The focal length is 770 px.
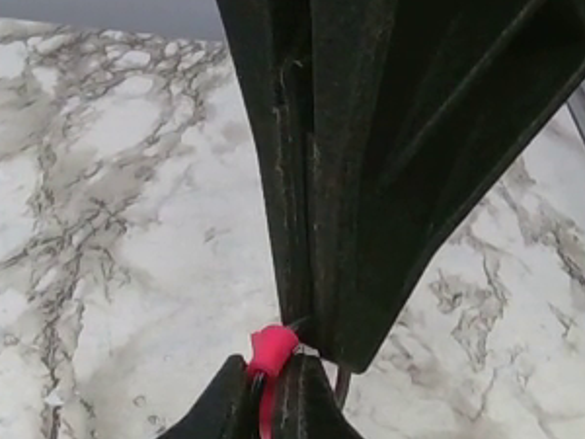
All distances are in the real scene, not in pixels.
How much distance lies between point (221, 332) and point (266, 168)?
0.247 m

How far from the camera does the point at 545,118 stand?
5.81 inches

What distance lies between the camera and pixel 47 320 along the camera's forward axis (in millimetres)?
370

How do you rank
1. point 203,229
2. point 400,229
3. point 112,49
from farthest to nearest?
point 112,49
point 203,229
point 400,229

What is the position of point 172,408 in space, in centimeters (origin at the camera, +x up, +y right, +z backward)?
(-8.4, -5.3, -33.5)

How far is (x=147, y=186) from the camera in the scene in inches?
18.41

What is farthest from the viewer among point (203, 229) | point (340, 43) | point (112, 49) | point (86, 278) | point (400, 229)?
point (112, 49)

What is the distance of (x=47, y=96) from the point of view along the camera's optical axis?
539 millimetres

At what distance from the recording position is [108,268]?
1.329 ft

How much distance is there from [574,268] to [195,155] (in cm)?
24.4

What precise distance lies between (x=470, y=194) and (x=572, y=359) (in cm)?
27.1

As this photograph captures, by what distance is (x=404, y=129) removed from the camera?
0.445ft

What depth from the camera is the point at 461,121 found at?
14.7cm

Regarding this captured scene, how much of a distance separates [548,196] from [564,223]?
0.096ft

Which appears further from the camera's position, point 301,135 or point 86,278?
point 86,278

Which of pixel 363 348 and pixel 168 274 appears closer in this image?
pixel 363 348

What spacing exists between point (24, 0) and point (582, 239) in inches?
19.24

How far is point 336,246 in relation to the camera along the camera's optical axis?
13.2cm

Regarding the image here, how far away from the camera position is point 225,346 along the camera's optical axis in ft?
1.210

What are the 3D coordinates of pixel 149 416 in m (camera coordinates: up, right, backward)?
(-0.086, -0.063, -0.331)

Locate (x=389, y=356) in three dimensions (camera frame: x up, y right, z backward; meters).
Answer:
(-0.068, 0.048, -0.374)

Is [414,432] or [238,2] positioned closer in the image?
[238,2]
